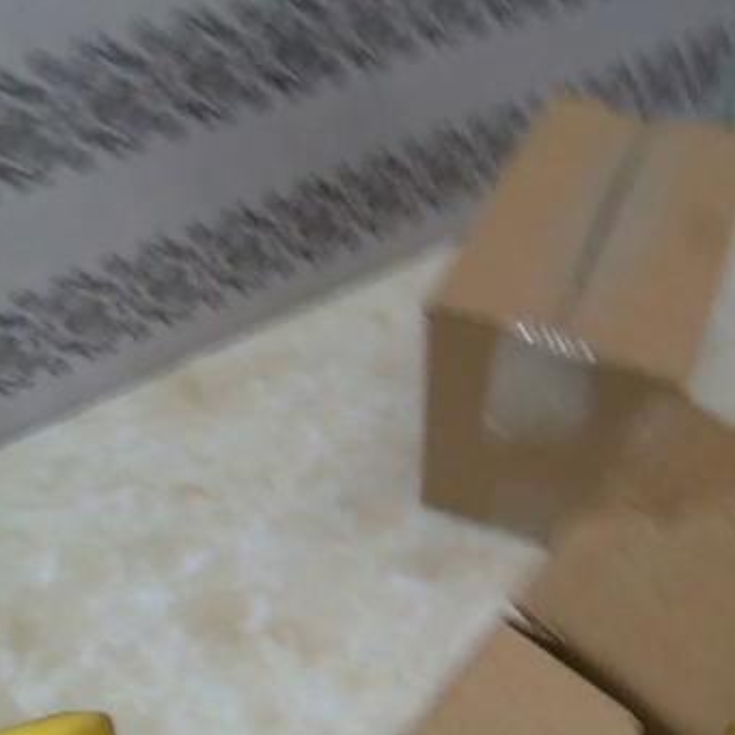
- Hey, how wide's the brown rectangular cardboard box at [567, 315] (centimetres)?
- 12.9 centimetres
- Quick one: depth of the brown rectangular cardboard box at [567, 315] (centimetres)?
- 41.8 centimetres
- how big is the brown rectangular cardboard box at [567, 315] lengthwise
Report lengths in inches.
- 10.6 inches
